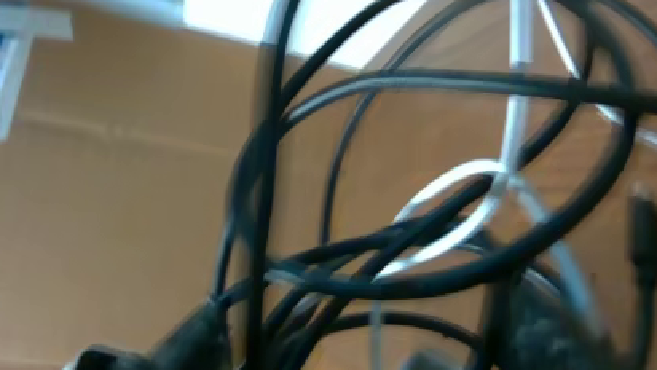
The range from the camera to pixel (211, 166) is 919 mm.
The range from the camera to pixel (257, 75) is 963 mm.
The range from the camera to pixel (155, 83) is 913 mm.
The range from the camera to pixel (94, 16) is 901 mm.
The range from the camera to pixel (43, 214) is 843 mm.
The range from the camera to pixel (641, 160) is 322 mm.
